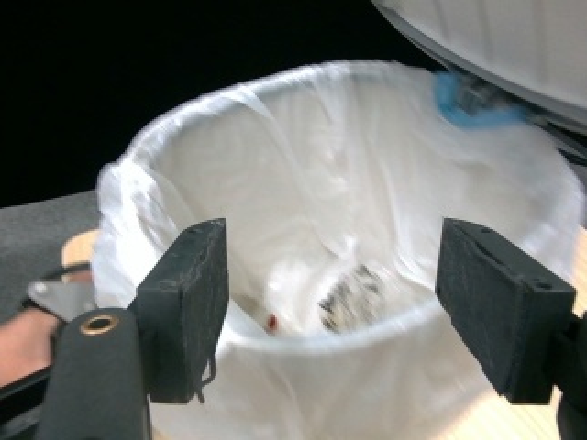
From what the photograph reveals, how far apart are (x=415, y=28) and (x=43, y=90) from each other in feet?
3.52

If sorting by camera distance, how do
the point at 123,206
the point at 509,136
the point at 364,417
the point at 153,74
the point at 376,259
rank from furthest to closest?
the point at 153,74 > the point at 376,259 > the point at 509,136 > the point at 123,206 > the point at 364,417

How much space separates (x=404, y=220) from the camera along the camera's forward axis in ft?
1.01

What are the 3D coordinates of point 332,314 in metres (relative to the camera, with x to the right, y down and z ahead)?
(0.033, 0.080, 0.335)

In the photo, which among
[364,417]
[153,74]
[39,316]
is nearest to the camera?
[364,417]

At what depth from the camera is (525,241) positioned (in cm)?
15.9

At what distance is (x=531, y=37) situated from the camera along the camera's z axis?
0.17 meters

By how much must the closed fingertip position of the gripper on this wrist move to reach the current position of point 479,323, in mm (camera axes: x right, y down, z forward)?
(29, 15, -30)

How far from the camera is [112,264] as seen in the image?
0.18 m

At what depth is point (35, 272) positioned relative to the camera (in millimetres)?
1267

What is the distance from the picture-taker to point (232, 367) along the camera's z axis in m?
0.14

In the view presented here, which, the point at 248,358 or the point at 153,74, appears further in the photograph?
the point at 153,74

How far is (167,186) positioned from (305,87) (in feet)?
0.38

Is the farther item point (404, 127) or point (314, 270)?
point (314, 270)

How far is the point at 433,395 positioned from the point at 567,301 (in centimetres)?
11.6

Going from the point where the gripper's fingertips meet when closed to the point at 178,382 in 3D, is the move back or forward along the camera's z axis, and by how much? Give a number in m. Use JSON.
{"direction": "back", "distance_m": 0.041}

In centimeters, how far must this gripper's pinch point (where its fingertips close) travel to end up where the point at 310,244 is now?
25.2

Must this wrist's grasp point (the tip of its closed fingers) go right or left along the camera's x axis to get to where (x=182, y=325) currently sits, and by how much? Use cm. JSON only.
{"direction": "left", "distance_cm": 3.0}

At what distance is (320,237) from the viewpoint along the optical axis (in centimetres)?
36.2

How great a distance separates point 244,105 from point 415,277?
191mm

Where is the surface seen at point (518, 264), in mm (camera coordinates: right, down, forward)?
(43, 9, 76)

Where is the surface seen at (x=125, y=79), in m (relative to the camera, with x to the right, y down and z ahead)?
(-0.435, -0.364, 1.034)

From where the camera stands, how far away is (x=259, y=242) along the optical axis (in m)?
0.34

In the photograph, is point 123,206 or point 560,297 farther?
point 123,206

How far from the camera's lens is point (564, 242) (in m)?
0.17

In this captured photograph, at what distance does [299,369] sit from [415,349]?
43mm

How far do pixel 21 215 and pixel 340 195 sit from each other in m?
1.52
